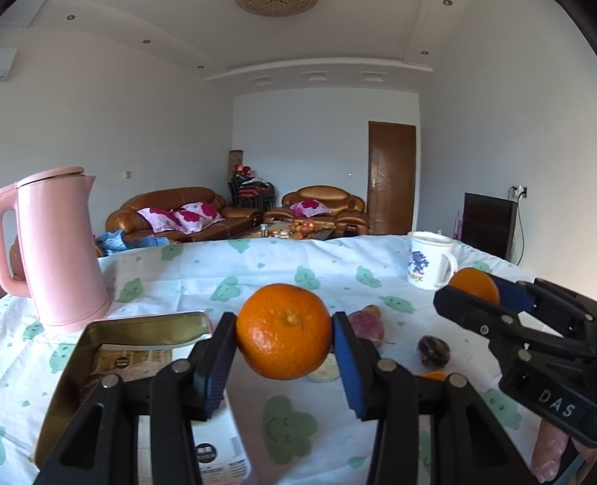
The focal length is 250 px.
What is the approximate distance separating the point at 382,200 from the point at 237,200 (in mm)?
2531

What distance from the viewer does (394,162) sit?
3.999m

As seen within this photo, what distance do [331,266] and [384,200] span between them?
406.9cm

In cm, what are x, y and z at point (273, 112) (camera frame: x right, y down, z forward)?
(-44.9, -247.3, 424.0)

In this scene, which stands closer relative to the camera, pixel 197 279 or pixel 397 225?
pixel 197 279

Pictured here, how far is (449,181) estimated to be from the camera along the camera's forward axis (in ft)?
8.624

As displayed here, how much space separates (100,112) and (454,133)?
4005 mm

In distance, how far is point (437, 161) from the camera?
9.912 ft

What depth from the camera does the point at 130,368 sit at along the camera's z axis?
193mm

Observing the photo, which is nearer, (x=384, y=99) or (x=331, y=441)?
(x=331, y=441)

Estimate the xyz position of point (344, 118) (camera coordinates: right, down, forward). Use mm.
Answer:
(853, -2236, 4005)

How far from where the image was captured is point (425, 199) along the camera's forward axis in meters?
3.642

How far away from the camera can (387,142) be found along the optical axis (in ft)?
12.953

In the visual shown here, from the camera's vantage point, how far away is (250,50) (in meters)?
2.752

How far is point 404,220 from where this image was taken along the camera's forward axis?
4.185 meters

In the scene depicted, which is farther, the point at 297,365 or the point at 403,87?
the point at 403,87

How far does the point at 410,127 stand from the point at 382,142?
64.4 cm
